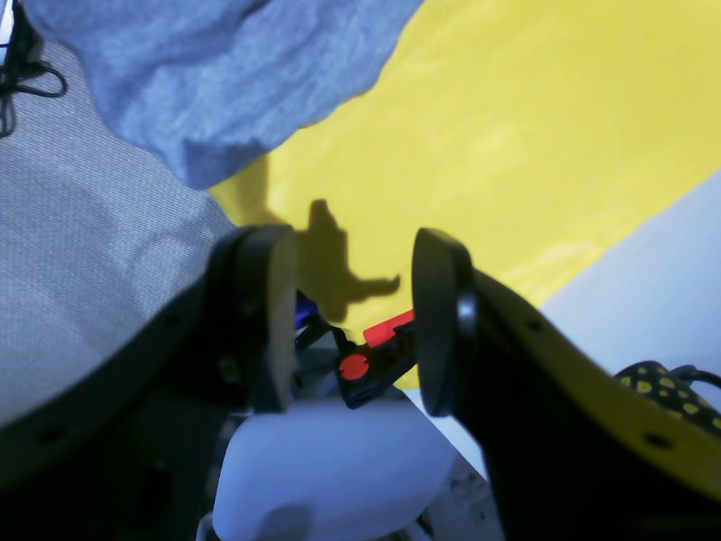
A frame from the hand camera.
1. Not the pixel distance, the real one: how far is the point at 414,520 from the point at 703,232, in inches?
26.0
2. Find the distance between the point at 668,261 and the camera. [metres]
0.401
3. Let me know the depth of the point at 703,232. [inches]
15.4
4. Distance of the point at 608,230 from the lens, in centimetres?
34.6
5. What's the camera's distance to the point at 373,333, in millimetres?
295
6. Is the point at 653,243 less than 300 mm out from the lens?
No.
